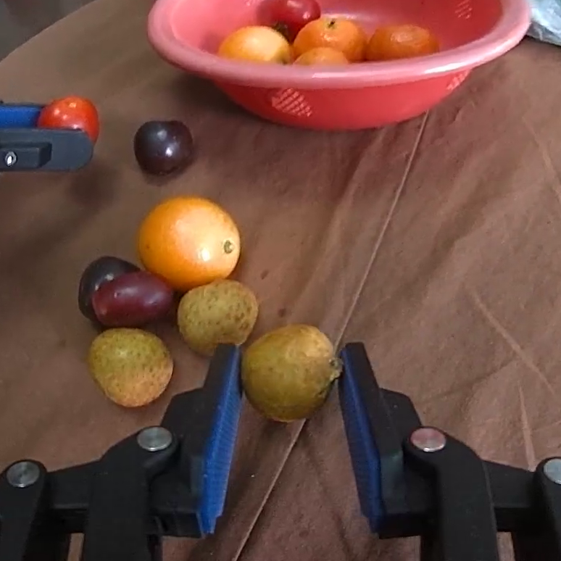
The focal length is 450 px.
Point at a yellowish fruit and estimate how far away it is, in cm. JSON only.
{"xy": [293, 364], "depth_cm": 11.0}
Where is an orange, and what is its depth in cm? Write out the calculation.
Location: (188, 240)
Edge pixels: (148, 214), (232, 271)
Size in the image = √((232 − 148)² + (271 − 214)²) = 102 px
Physical size ≈ 3.6 cm
Distance from the camera = focal length × physical size / size in the image = 450 × 3.6 / 102 = 15.9 cm
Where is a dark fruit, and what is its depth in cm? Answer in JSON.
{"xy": [164, 145], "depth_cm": 19.8}
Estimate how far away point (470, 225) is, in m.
0.171
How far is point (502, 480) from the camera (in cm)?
7.0
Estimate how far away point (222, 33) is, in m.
0.246
